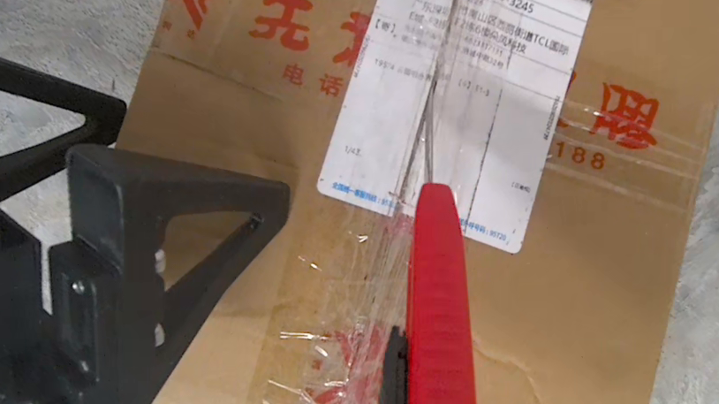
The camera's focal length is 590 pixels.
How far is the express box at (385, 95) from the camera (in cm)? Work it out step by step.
Physical size: about 20.5 cm
Edge pixels: (154, 35), (701, 177)
Size in pixels = sqrt((701 - 154)^2 + (177 - 35)^2) = 565 px
Distance = focal length * physical size / size in pixels = 590 * 20.5 / 565 = 21.4 cm
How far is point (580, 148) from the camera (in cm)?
21.8
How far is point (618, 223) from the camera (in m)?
0.216
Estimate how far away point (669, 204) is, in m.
0.218
